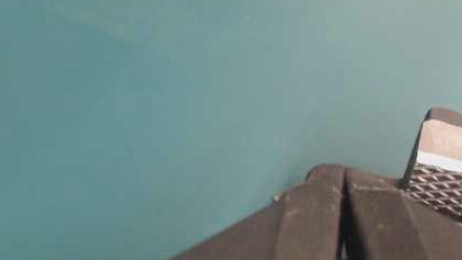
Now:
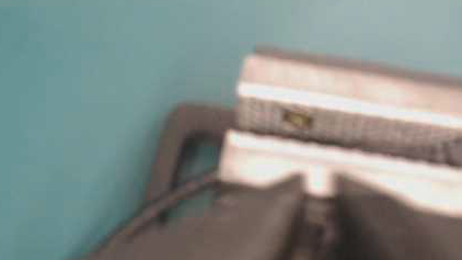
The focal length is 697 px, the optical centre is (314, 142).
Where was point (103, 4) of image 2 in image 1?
[237, 46]
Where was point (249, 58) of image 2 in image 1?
[428, 123]
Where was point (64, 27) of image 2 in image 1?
[193, 67]
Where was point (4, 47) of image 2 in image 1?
[128, 83]
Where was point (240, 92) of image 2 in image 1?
[418, 161]
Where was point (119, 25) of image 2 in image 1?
[254, 70]
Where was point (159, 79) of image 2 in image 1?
[295, 134]
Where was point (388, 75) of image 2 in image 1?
out of view
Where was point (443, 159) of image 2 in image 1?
out of view
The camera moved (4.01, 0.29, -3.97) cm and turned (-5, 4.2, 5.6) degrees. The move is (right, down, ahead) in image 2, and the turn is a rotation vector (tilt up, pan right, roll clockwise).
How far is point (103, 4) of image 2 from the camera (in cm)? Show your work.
Match in image 1: (237, 46)
Lens distortion: small
Corrected for the turn = (237, 46) rotated by (5, -4.2, -5.6) degrees = (171, -8)
Shift in x = 171 - 103 = 68 px
Pixels from centre = 171 - 314 = -143 px
Depth = (focal length * move right - pixels from centre * move ahead) / shift = (697 * 4.01 - (-143) * (-3.97)) / 68 = (2794.97 - 567.71) / 68 = 2227.26 / 68 = 32.8 cm
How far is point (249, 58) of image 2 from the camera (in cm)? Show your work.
Match in image 1: (428, 123)
Lens distortion: small
Corrected for the turn = (428, 123) rotated by (5, -4.2, -5.6) degrees = (371, 54)
Shift in x = 371 - 249 = 122 px
Pixels from centre = 371 - 314 = 57 px
Depth = (focal length * move right - pixels from centre * move ahead) / shift = (697 * 4.01 - 57 * (-3.97)) / 122 = (2794.97 - (-226.29)) / 122 = 3021.26 / 122 = 24.8 cm
